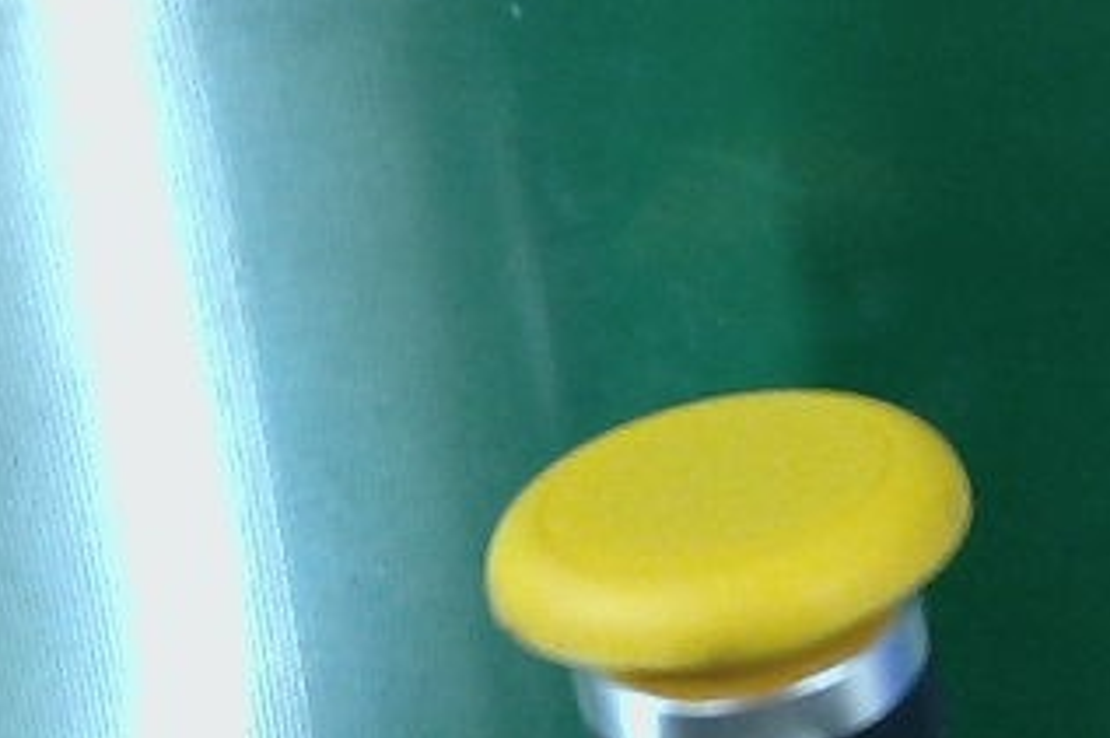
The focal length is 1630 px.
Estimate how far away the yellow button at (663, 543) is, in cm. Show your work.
True size ≈ 4.2 cm
Edge pixels: (491, 543), (957, 543)
Size in the image = 957 - 491 = 466 px
Depth = focal length × true size / size in the image = 1630 × 4.2 / 466 = 14.7 cm
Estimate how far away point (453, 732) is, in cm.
19.6
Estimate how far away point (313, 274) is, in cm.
18.2
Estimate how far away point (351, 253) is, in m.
0.18
